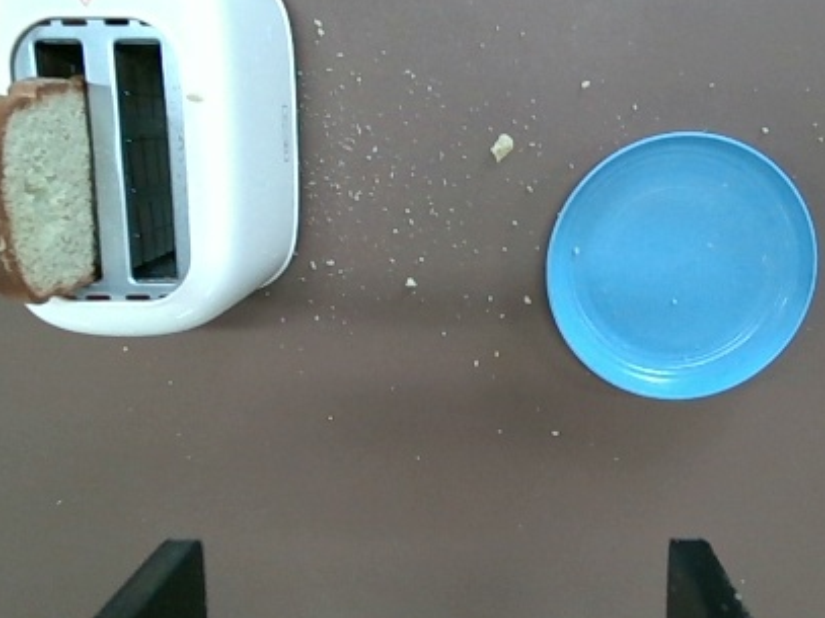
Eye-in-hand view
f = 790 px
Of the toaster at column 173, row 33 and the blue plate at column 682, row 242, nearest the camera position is the toaster.
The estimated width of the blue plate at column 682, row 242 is 197 mm.
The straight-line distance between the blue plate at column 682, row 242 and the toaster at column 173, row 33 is 371 mm.
